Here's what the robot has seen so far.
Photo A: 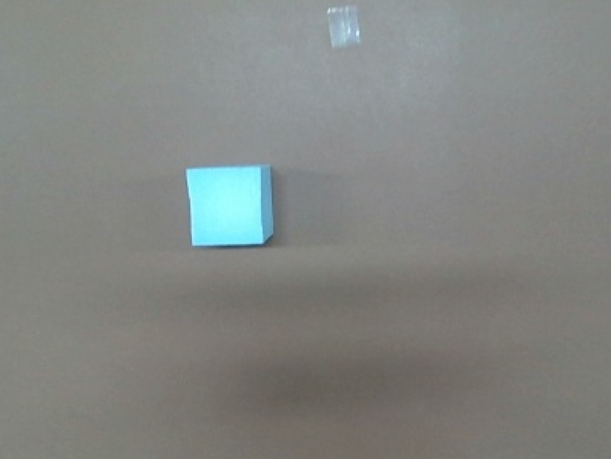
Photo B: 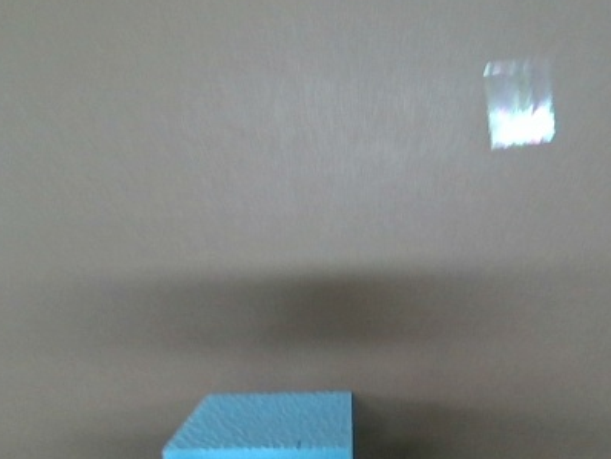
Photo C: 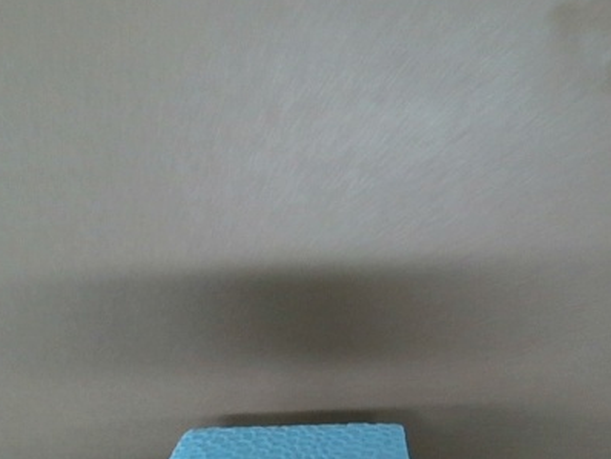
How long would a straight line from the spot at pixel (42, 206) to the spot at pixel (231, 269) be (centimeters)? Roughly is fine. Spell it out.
Six centimetres
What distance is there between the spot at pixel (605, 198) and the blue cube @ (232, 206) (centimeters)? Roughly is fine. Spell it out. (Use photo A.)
Thirty-two centimetres
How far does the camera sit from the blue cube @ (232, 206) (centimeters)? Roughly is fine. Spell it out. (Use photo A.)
Forty-nine centimetres
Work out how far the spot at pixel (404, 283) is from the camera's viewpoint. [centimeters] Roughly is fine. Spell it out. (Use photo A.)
Fifty-four centimetres
